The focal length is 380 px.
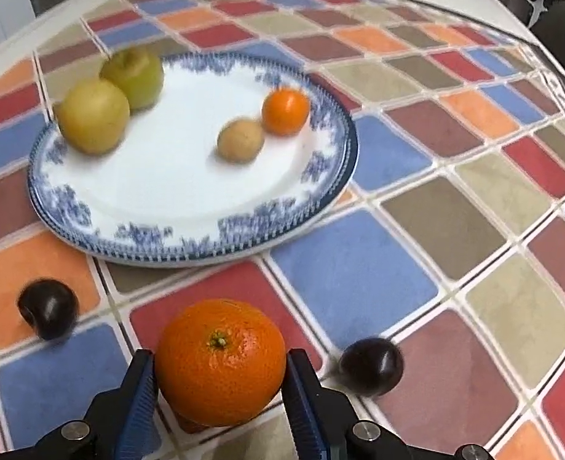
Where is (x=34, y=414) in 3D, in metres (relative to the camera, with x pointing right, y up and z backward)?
(-0.108, -0.082, -0.127)

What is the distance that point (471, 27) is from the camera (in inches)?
19.69

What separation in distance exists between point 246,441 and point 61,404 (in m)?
0.084

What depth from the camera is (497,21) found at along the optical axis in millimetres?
579

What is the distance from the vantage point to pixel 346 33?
1.285 feet

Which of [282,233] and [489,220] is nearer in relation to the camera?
[282,233]

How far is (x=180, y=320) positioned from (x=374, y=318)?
0.101 m

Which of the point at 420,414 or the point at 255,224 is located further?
the point at 255,224

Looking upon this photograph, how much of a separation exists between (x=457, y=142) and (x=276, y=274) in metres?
0.192

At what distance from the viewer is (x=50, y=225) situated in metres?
0.178

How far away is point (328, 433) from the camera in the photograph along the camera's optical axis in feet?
0.251

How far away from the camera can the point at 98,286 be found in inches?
6.78

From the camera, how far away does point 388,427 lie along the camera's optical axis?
143 millimetres

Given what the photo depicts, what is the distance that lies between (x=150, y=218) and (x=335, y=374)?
12.4cm

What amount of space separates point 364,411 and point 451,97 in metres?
0.296

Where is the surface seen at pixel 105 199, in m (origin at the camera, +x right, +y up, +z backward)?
(-0.102, 0.019, -0.202)

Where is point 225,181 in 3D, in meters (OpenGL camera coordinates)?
(-0.033, 0.028, -0.219)

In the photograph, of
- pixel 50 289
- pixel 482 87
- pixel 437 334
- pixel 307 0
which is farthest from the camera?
pixel 307 0

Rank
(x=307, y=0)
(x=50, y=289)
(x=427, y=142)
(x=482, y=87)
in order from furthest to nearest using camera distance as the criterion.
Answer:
1. (x=307, y=0)
2. (x=482, y=87)
3. (x=427, y=142)
4. (x=50, y=289)

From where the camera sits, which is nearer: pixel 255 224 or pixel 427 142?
pixel 255 224

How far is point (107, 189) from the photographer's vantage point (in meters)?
0.209

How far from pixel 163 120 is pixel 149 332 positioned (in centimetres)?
16.0

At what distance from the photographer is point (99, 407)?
0.078m
